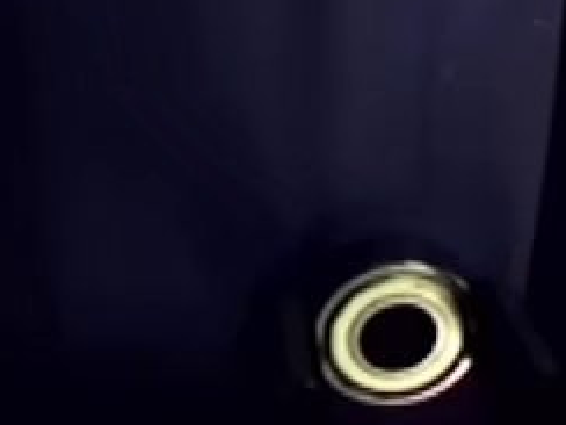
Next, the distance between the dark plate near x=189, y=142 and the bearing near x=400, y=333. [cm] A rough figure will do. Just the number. 6
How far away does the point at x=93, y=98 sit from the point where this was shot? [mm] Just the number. 161
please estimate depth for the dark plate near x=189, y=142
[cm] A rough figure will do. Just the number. 17
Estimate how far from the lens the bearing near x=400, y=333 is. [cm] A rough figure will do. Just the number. 18
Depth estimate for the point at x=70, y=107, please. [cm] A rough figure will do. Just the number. 16
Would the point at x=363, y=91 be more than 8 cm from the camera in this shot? yep
